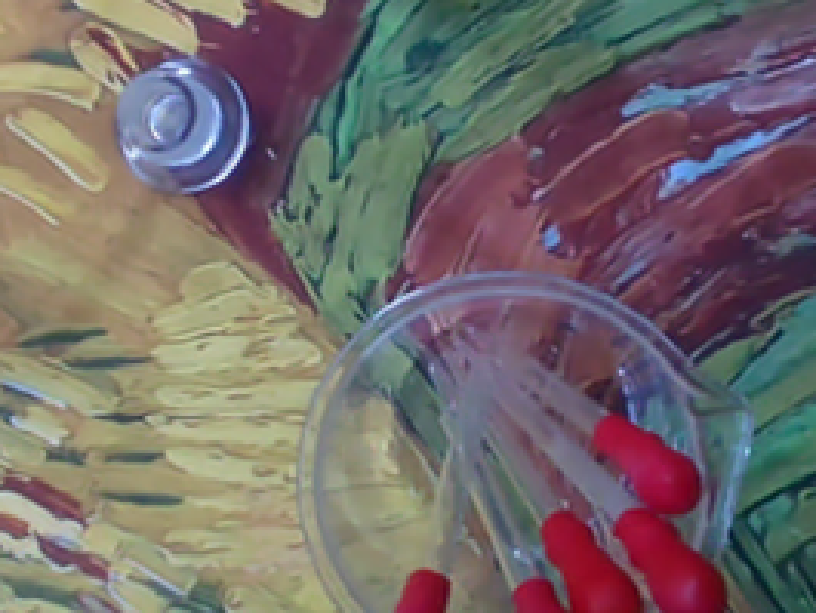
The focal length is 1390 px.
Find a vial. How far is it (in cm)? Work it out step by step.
Location: (180, 112)
Edges: (184, 60), (184, 192)
Span in pixels = 192 - 60 = 132 px
Physical span ≈ 3.7 cm
Distance from the camera = focal length · physical span / span in pixels = 1390 · 3.7 / 132 = 39.0 cm
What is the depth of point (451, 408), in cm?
38.3
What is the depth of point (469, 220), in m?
0.385
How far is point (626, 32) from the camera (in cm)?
38.2
